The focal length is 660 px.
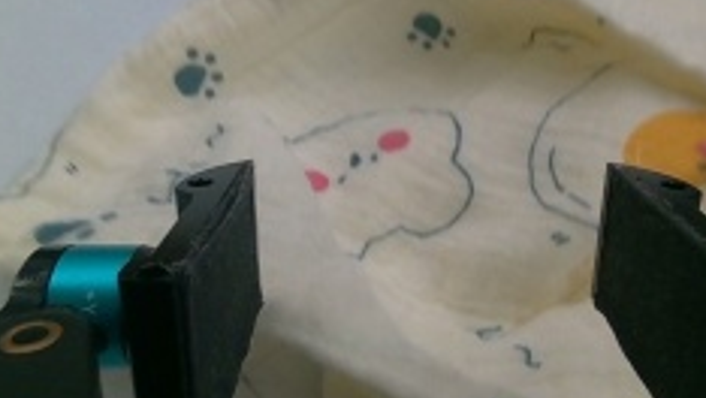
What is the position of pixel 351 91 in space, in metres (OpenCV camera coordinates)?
(0.000, -0.030, 0.182)

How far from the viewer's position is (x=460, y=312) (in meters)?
0.144

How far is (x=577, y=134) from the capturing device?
0.552 feet

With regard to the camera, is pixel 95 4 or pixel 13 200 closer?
pixel 13 200

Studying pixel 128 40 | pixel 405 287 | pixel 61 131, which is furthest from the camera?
pixel 128 40

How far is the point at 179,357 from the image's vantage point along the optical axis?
0.235 ft

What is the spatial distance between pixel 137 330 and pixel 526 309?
96mm

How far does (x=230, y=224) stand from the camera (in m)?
0.087

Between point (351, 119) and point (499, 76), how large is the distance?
0.139ft

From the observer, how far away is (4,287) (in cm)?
14.5

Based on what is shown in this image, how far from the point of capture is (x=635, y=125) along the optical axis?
16.9 cm

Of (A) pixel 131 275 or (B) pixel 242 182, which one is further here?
(B) pixel 242 182

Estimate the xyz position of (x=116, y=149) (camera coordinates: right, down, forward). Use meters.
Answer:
(-0.060, -0.013, 0.167)

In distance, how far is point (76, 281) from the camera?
3.06 inches

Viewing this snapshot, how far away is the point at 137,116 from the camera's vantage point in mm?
172

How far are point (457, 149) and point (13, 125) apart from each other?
0.118m

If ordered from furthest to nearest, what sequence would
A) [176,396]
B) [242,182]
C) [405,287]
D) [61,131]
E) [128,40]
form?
[128,40]
[61,131]
[405,287]
[242,182]
[176,396]

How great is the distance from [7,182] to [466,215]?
4.53 inches

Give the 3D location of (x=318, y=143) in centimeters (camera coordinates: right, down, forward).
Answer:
(-0.9, -1.5, 17.4)

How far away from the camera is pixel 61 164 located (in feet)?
0.534

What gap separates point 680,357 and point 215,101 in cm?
13.3

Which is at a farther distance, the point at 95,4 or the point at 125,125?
the point at 95,4

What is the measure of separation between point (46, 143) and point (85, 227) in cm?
4.0
